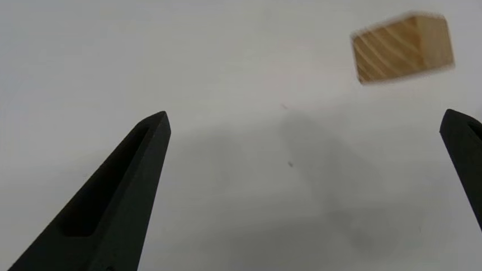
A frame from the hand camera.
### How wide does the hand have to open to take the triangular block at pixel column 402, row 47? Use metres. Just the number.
0.027

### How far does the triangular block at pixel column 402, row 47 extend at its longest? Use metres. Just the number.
0.049

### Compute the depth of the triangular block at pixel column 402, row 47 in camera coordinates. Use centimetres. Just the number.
16.4

